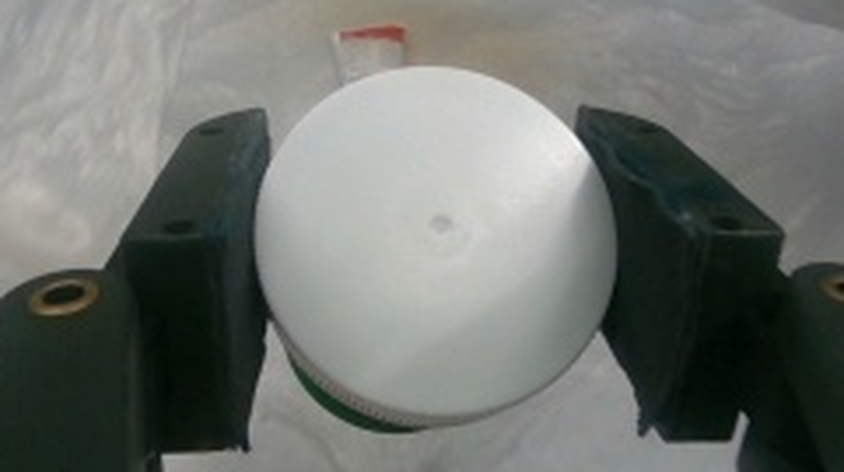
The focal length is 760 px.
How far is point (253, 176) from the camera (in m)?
0.10
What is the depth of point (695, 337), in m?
0.08
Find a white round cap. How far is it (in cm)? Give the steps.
Pixel: (436, 229)
Opposite edges: (276, 313), (596, 171)
Apparent size = sqrt((596 - 276)**2 + (313 - 171)**2) = 350 px
Physical size ~ 4.2 cm
Depth = focal length * physical size / apparent size = 760 * 4.2 / 350 = 9.1 cm
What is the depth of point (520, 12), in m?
0.36
